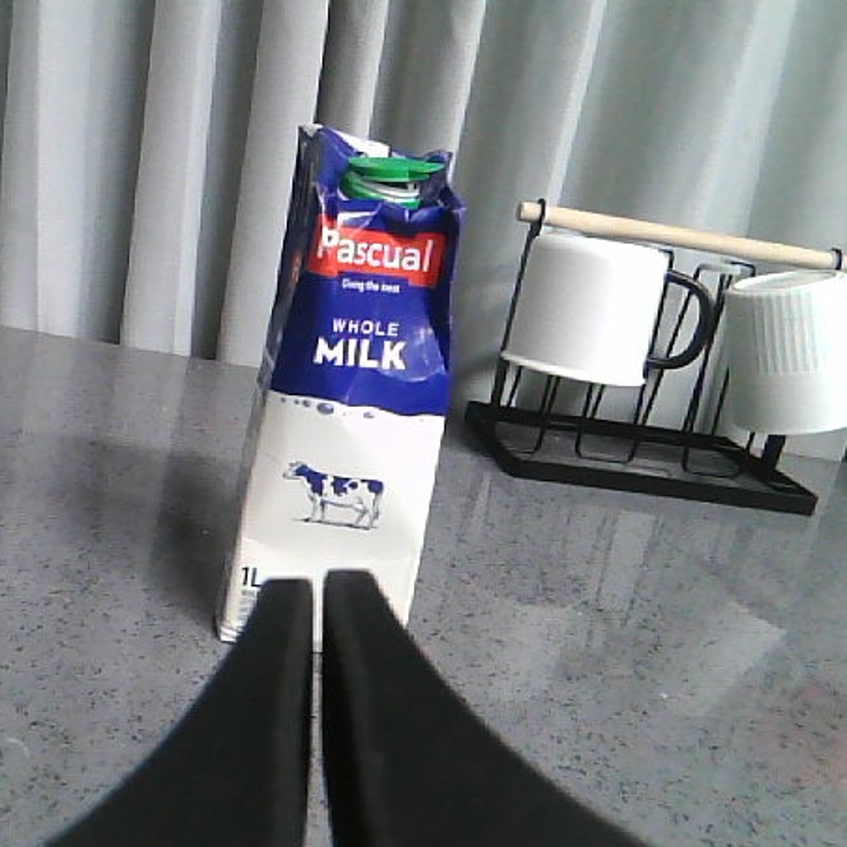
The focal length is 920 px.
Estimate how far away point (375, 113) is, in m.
0.77
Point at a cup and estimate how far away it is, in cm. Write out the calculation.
Position in the image: (793, 332)
Opposite edges: (816, 272), (819, 431)
Span in the image = sqrt((819 - 816)**2 + (431 - 272)**2) = 159 px
Physical span ~ 10.5 cm
Distance = focal length * physical span / span in the image = 920 * 10.5 / 159 = 60.8 cm
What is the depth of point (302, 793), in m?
0.08
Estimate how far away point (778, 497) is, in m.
0.65
